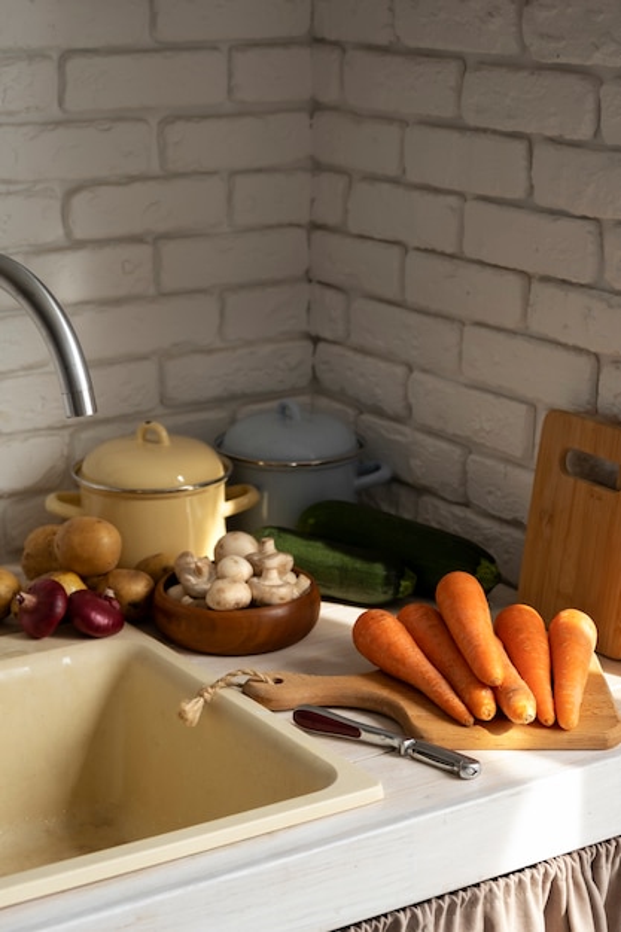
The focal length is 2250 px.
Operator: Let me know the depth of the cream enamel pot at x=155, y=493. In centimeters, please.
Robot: 251.8
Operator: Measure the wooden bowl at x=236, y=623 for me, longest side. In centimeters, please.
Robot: 16.5
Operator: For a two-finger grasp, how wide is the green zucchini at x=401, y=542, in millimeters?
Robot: 48
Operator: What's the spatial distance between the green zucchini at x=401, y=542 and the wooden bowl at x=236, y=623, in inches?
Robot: 11.8
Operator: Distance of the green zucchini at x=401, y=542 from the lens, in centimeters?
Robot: 255.4
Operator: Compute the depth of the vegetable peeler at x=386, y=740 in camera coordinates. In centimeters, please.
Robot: 215.3
